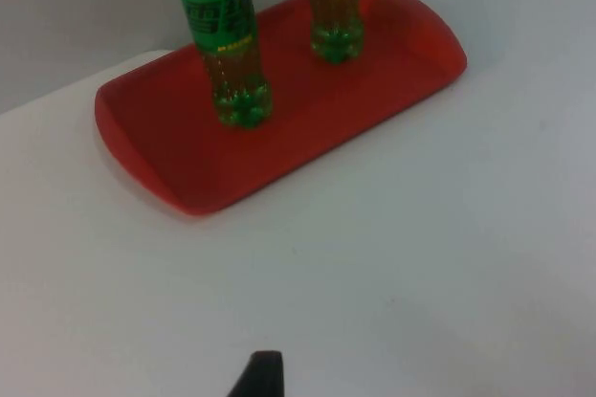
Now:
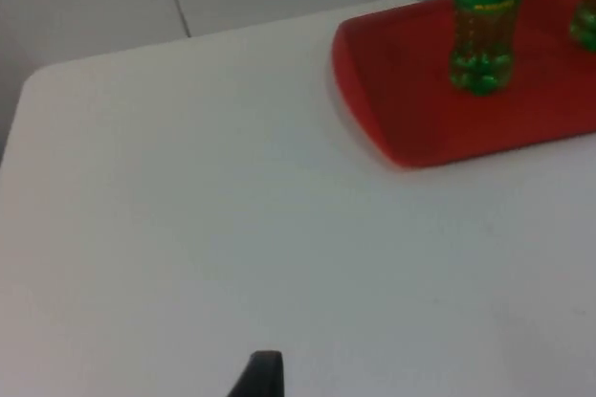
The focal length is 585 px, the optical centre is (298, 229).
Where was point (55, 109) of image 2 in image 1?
out of view
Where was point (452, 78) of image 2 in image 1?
[222, 118]
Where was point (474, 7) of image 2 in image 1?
[218, 49]
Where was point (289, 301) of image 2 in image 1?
[124, 392]
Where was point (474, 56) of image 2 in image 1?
[235, 94]
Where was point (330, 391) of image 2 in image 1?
out of view
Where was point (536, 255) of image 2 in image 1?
[344, 261]
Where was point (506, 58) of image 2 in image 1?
[263, 88]
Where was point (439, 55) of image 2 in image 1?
[204, 99]
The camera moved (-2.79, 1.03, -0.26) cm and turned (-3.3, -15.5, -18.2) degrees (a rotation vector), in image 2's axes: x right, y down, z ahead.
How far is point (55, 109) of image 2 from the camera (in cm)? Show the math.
In image 1: out of view, so can't triangulate
Estimated depth: about 68.7 cm
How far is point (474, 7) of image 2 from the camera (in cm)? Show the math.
In image 1: (218, 49)
Lens distortion: small
Without the rotation = (218, 49) rotated by (3.3, 15.5, 18.2) degrees = (443, 18)
Disparity in x = 443 - 474 = -31 px
Pixels from centre = 443 - 298 = 145 px
Depth = (focal length * move right - pixels from centre * move ahead) / disparity = (585 * (-2.79) - 145 * (-0.26)) / (-31) = (-1632.15 - (-37.7)) / (-31) = -1594.45 / (-31) = 51.4 cm
